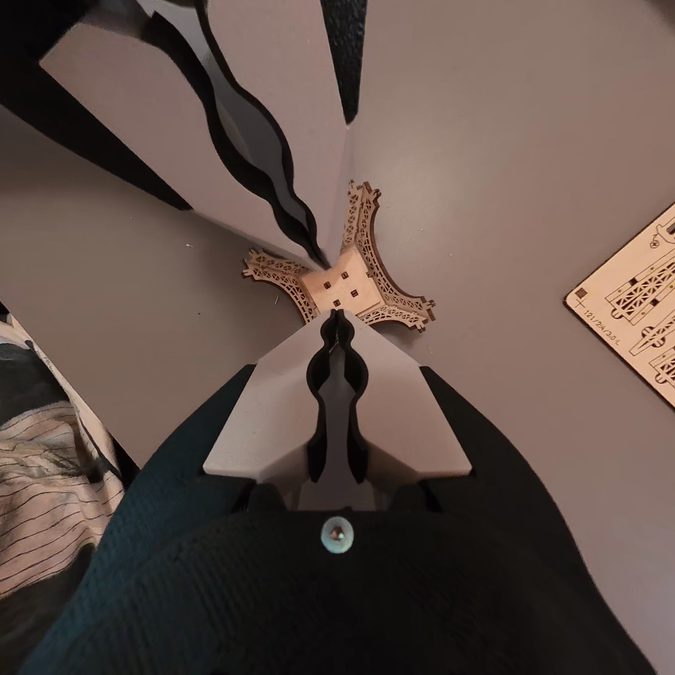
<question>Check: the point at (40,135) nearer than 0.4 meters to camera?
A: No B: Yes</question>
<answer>B</answer>
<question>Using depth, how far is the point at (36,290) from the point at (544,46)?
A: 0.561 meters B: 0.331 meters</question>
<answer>B</answer>
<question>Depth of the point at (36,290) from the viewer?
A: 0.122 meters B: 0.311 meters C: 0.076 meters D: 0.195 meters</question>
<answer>D</answer>
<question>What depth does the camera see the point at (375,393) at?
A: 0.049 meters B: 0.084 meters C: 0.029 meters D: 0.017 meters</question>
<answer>B</answer>
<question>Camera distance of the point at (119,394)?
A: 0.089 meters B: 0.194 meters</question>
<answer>B</answer>
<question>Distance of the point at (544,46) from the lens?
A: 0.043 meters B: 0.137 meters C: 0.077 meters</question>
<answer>B</answer>
